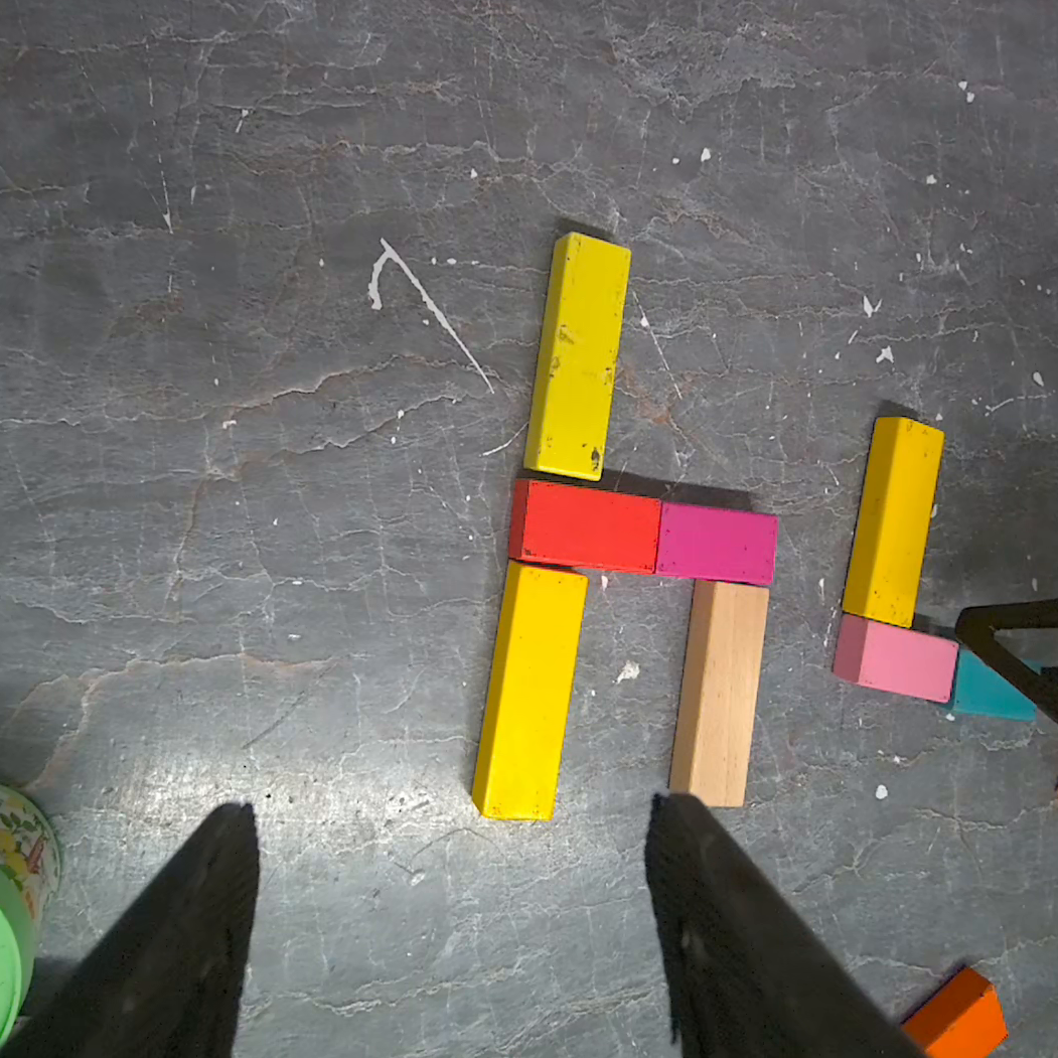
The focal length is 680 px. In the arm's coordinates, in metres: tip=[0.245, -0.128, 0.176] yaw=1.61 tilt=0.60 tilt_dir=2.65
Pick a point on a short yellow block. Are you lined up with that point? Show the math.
Short yellow block: pixel (903, 462)
Spot straight below the gripper: (313, 631)
Gap right in the image ≈ 0.272 m
Gap up in the image ≈ 0.060 m
Image right, in the arm's axes = (cos(yaw), sin(yaw)) = (cos(1.61), sin(1.61)) = (-0.039, 0.999)
Image up, in the arm's axes = (-sin(yaw), cos(yaw)) = (-0.999, -0.039)
Move = gap right * image right + gap up * image up = 0.272 * (-0.039, 0.999) + 0.060 * (-0.999, -0.039) = (-0.071, 0.269) m
Goal = tip + move = (0.245, -0.128) + (-0.071, 0.269) = (0.174, 0.141) m
Length of the move = sqrt((-0.071)^2 + 0.269^2) = 0.278 m
Lined up (within 0.02 m)? 0.278 >= 0.02, so no
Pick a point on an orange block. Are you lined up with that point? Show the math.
Orange block: pixel (956, 1025)
Spot straight below the gripper: (313, 631)
Gap right in the image ≈ 0.307 m
Gap up in the image ≈ -0.194 m
Image right, in the arm's axes = (cos(yaw), sin(yaw)) = (cos(1.61), sin(1.61)) = (-0.039, 0.999)
Image up, in the arm's axes = (-sin(yaw), cos(yaw)) = (-0.999, -0.039)
Move = gap right * image right + gap up * image up = 0.307 * (-0.039, 0.999) + (-0.194) * (-0.999, -0.039) = (0.182, 0.314) m
Goal = tip + move = (0.245, -0.128) + (0.182, 0.314) = (0.427, 0.186) m
Length of the move = sqrt(0.182^2 + 0.314^2) = 0.363 m
Lined up (within 0.02 m)? 0.363 >= 0.02, so no
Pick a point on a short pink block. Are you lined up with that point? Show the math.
Short pink block: pixel (896, 659)
Spot straight below the gripper: (313, 631)
Gap right in the image ≈ 0.265 m
Gap up in the image ≈ -0.025 m
Image right, in the arm's axes = (cos(yaw), sin(yaw)) = (cos(1.61), sin(1.61)) = (-0.039, 0.999)
Image up, in the arm's axes = (-sin(yaw), cos(yaw)) = (-0.999, -0.039)
Move = gap right * image right + gap up * image up = 0.265 * (-0.039, 0.999) + (-0.025) * (-0.999, -0.039) = (0.015, 0.266) m
Goal = tip + move = (0.245, -0.128) + (0.015, 0.266) = (0.260, 0.138) m
Length of the move = sqrt(0.015^2 + 0.266^2) = 0.266 m
Lined up (within 0.02 m)? 0.266 >= 0.02, so no
